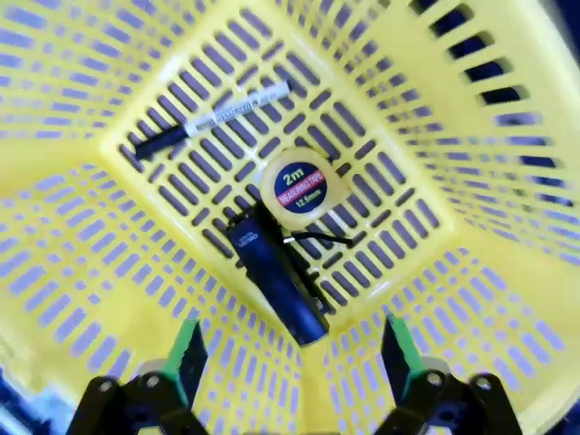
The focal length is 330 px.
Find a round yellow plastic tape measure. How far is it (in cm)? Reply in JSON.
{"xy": [301, 188], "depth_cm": 24.5}
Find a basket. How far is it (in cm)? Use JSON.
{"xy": [439, 104], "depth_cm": 15.5}
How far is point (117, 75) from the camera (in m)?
0.194
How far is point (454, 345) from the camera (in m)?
0.200
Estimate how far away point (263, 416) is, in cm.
20.8
